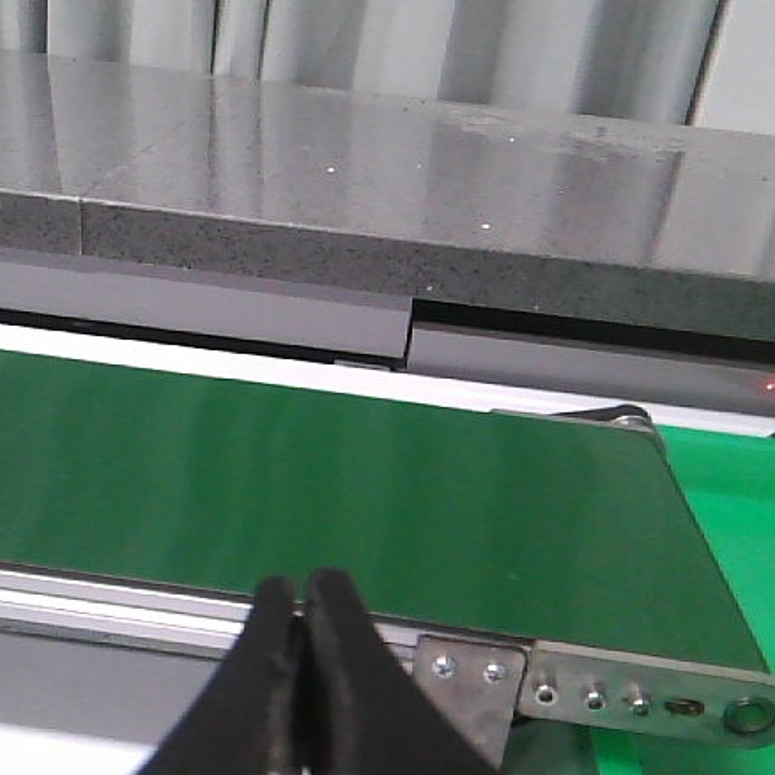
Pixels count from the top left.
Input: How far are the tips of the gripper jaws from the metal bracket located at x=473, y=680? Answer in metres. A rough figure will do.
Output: 0.18 m.
